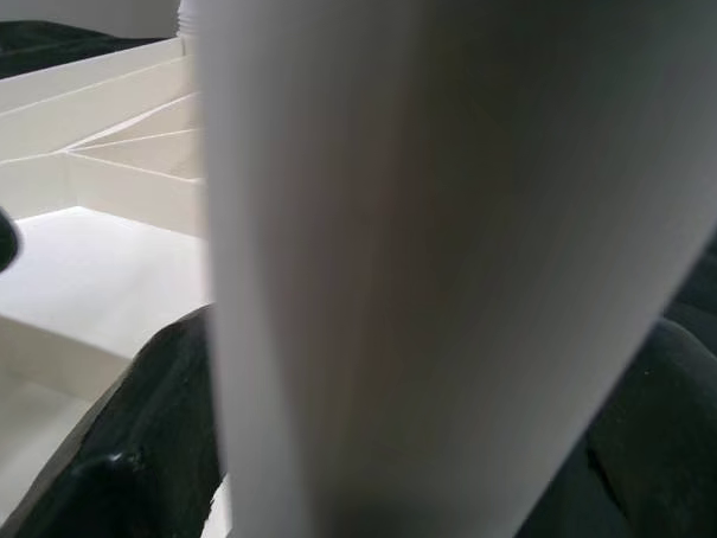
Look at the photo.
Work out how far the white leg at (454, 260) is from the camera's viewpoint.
Estimated at 4.8 cm.
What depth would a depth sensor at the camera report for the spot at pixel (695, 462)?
Close to 6.2 cm.
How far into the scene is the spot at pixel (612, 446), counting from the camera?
I'd estimate 7.5 cm.
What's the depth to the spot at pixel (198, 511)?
The spot at pixel (198, 511) sits about 6.9 cm away.
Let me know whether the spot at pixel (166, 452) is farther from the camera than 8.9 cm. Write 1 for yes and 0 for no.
0
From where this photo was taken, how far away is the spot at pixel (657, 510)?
6.6 cm.
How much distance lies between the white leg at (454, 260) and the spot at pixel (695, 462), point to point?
Around 4.5 cm, point to point.
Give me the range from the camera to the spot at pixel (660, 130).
The spot at pixel (660, 130) sits about 4.5 cm away.
